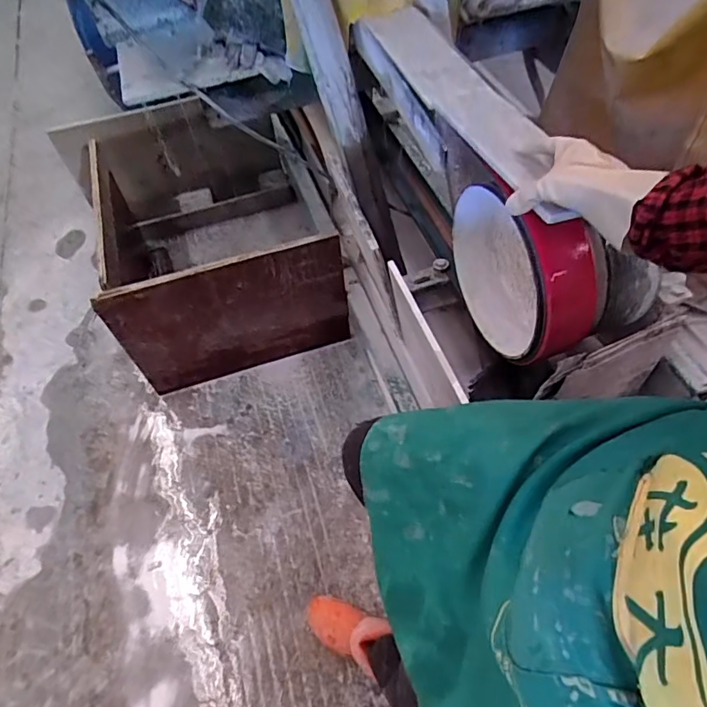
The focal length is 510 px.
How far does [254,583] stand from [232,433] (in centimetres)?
38.0

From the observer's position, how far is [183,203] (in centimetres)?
182.6

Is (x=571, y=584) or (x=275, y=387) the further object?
(x=275, y=387)

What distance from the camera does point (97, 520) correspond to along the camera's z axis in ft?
4.063

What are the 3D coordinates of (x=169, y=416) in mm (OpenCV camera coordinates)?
(-505, 173, 1396)

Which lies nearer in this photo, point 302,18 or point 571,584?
point 571,584

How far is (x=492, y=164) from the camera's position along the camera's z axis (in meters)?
0.680

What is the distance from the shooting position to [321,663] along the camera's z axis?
1034mm

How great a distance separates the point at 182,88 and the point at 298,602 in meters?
1.111

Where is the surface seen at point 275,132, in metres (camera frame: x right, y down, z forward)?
(-0.275, -0.774, 1.787)

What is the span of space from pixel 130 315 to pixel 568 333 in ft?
3.046

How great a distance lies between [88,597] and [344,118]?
1.177 metres

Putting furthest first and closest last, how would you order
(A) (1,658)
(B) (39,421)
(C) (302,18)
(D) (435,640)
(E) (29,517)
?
1. (B) (39,421)
2. (E) (29,517)
3. (A) (1,658)
4. (C) (302,18)
5. (D) (435,640)

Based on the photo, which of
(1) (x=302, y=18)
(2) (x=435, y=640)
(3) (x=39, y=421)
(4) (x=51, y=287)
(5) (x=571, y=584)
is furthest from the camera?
(4) (x=51, y=287)

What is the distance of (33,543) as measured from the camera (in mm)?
1221

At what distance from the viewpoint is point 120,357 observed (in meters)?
1.521

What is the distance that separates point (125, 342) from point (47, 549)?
522 mm

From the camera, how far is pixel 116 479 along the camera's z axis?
129.6 centimetres

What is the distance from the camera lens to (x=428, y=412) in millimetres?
624

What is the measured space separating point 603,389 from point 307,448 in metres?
0.739

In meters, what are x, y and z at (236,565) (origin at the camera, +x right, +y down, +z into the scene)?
(-0.266, 0.482, 1.157)

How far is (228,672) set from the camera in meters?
1.036
